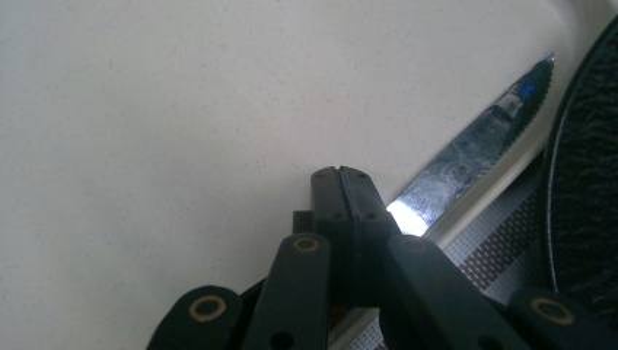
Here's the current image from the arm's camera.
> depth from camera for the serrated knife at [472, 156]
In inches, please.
4.4 in
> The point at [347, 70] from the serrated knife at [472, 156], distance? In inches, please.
2.2 in
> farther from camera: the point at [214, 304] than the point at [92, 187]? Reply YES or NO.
NO
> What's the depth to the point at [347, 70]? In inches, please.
4.8 in
